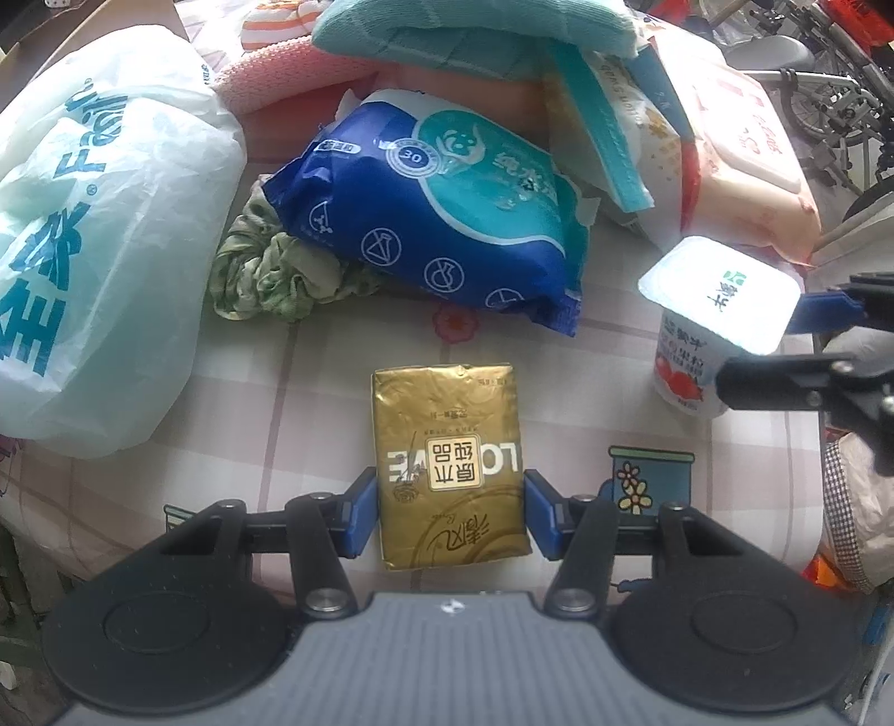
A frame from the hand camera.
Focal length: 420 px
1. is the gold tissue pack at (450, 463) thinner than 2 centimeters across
No.
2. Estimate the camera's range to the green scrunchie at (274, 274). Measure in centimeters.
16.7 centimeters.
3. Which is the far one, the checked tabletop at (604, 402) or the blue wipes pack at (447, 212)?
The checked tabletop.
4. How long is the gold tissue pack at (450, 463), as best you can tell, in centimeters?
7.1 centimeters.
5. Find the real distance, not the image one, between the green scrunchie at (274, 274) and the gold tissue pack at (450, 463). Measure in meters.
0.110 meters.
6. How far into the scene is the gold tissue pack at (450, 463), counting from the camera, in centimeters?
14.3 centimeters.
